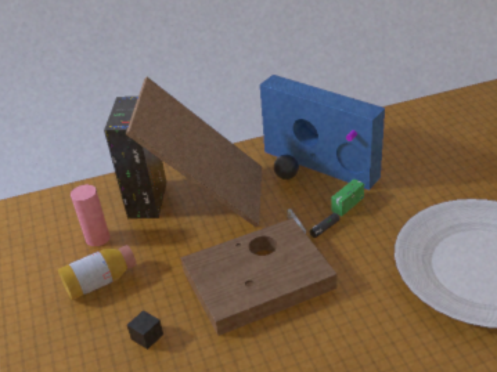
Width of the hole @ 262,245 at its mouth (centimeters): 4
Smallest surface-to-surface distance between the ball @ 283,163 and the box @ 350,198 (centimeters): 9
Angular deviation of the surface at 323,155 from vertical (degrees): 0
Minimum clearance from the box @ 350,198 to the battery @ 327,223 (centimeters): 1
